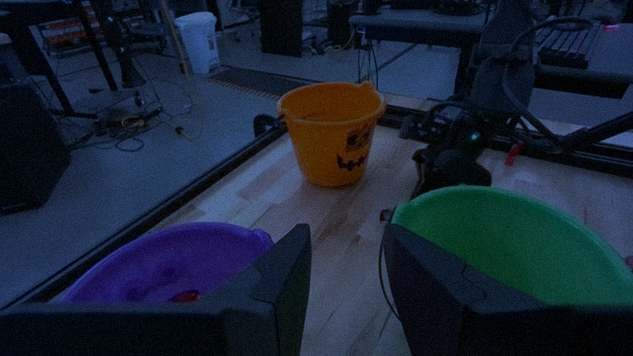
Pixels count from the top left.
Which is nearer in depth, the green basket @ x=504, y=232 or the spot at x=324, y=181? green basket @ x=504, y=232
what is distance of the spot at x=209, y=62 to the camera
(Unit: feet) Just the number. 12.7
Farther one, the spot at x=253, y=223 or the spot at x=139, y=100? spot at x=139, y=100
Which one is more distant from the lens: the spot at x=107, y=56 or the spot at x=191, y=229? spot at x=107, y=56
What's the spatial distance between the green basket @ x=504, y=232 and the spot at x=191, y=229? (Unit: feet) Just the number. 1.0
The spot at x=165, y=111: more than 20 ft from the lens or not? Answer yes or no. No.
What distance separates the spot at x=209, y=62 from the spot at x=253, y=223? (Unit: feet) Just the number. 12.8
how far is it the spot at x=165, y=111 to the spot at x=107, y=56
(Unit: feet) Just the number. 4.0
